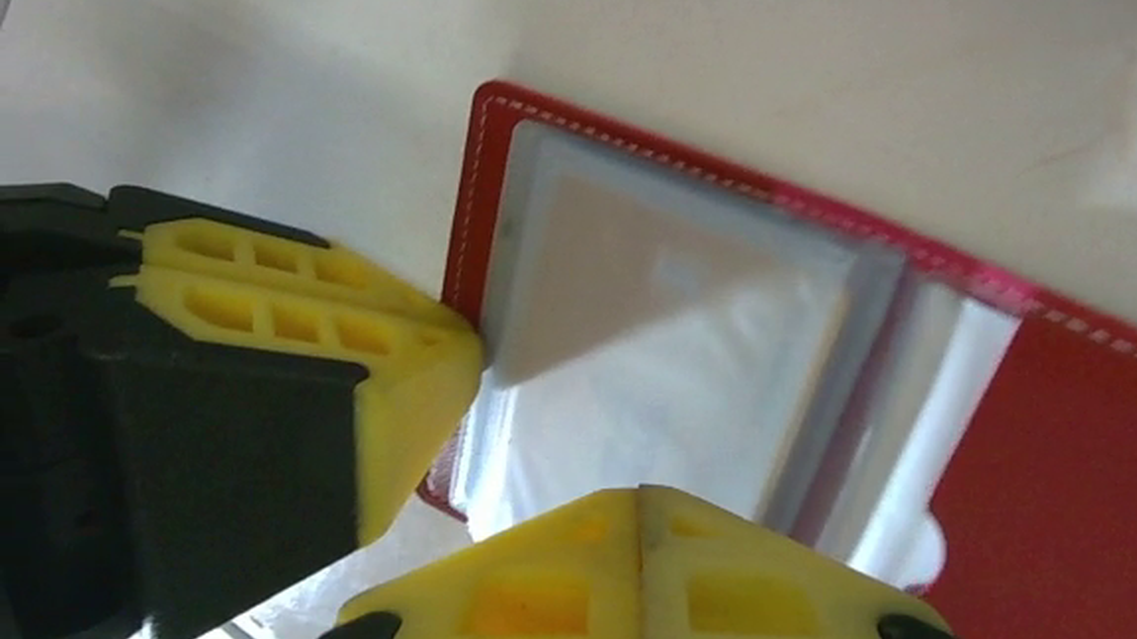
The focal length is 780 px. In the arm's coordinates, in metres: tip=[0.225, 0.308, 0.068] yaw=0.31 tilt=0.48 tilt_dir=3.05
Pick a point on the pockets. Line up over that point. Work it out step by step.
Pockets: at (653, 331)
Spot straight below the gripper: (747, 390)
Offset right in the image ≈ -0.018 m
Offset up in the image ≈ 0.007 m
Image right, in the arm's axes = (cos(yaw), sin(yaw)) = (cos(0.31), sin(0.31)) = (0.952, 0.305)
Image up, in the arm's axes = (-sin(yaw), cos(yaw)) = (-0.305, 0.952)
Move = offset right × image right + offset up × image up = -0.018 × (0.952, 0.305) + 0.007 × (-0.305, 0.952) = (-0.019, 0.001) m
Goal = tip + move = (0.225, 0.308) + (-0.019, 0.001) = (0.206, 0.309) m
Distance to move = √((-0.019)² + 0.001²) = 0.019 m
Already lined up (within 0.02 m)? 0.019 < 0.02, so yes
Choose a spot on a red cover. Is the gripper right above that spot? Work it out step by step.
Red cover: at (1108, 489)
Spot straight below the gripper: (747, 390)
Offset right in the image ≈ 0.054 m
Offset up in the image ≈ -0.007 m
Image right, in the arm's axes = (cos(yaw), sin(yaw)) = (cos(0.31), sin(0.31)) = (0.952, 0.305)
Image up, in the arm's axes = (-sin(yaw), cos(yaw)) = (-0.305, 0.952)
Move = offset right × image right + offset up × image up = 0.054 × (0.952, 0.305) + (-0.007) × (-0.305, 0.952) = (0.054, 0.010) m
Goal = tip + move = (0.225, 0.308) + (0.054, 0.010) = (0.279, 0.318) m
Distance to move = √(0.054² + 0.010²) = 0.055 m
Lined up (within 0.02 m)? 0.055 ≥ 0.02, so no
